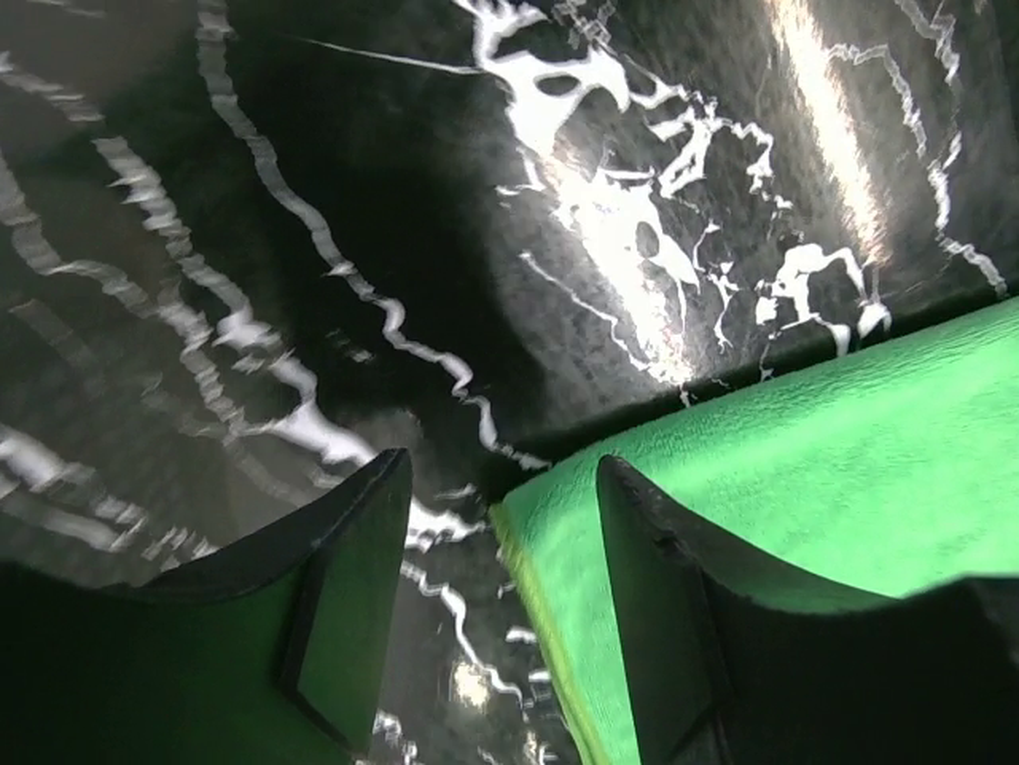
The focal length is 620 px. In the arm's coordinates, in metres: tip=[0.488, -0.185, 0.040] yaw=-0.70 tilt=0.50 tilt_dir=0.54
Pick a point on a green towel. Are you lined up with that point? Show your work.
Green towel: pixel (865, 466)
Going straight down, the gripper lands at: (489, 424)
Gap right in the picture: about 0.115 m
Gap up in the picture: about -0.019 m
Picture right, in the arm's axes = (cos(yaw), sin(yaw)) = (cos(-0.70), sin(-0.70)) = (0.765, -0.644)
Picture up, in the arm's axes = (-sin(yaw), cos(yaw)) = (0.644, 0.765)
Move = gap right * picture right + gap up * picture up = 0.115 * (0.765, -0.644) + (-0.019) * (0.644, 0.765) = (0.076, -0.089) m
Target = tip + move = (0.488, -0.185) + (0.076, -0.089) = (0.564, -0.274) m
Distance to move = sqrt(0.076^2 + (-0.089)^2) = 0.117 m
Lined up (within 0.02 m)? 0.117 >= 0.02, so no
